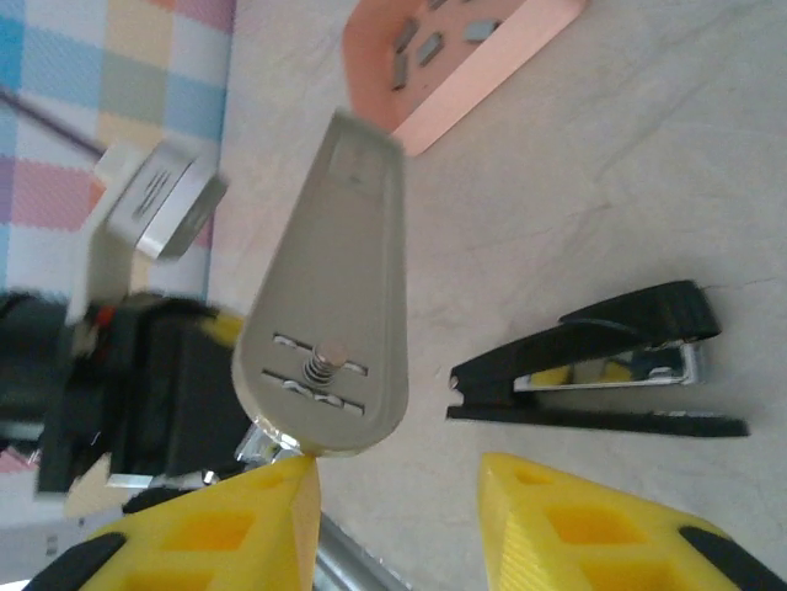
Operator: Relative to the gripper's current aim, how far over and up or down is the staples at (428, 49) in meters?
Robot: 0.028 right, 0.080 up
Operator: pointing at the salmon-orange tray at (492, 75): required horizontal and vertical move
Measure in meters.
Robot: 0.063 right, 0.064 up
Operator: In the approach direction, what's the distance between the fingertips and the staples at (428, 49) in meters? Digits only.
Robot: 0.343
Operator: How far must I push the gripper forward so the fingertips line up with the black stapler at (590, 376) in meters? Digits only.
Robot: 0.129
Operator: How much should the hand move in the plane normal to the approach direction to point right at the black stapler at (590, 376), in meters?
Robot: 0.098 right, 0.067 down
